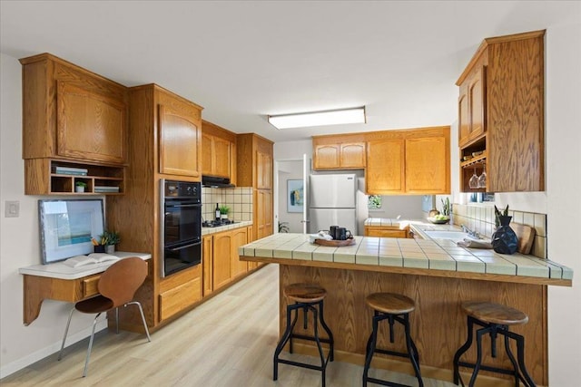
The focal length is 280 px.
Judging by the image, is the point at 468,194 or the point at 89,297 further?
the point at 468,194

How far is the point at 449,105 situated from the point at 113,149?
3465 mm

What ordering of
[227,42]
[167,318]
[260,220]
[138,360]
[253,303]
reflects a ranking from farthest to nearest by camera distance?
[260,220], [253,303], [167,318], [138,360], [227,42]

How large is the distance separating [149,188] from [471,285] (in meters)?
2.71

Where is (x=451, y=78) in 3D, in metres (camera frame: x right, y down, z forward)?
(1.38, -0.99, 2.40)

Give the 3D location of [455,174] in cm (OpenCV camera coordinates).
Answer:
(225, -26, 382)

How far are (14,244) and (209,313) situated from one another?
1.81 meters

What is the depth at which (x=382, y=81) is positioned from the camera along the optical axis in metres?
2.45

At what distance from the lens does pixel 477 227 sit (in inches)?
114

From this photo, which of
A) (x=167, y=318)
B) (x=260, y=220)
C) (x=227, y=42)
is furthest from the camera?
(x=260, y=220)

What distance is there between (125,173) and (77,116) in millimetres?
621

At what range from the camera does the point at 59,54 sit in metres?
2.02

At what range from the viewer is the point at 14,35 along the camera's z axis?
1774 millimetres

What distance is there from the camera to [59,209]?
7.55 feet

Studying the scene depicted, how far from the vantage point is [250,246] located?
6.91 feet

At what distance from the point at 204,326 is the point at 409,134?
3.72 meters

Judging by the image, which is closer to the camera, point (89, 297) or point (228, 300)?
point (89, 297)

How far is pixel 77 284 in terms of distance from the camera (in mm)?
2023

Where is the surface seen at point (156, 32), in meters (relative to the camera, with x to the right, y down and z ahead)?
(-0.82, -0.99, 1.72)

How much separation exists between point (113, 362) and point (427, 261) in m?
2.42

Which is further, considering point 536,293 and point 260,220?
point 260,220

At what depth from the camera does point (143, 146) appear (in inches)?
103

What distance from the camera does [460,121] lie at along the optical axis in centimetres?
246
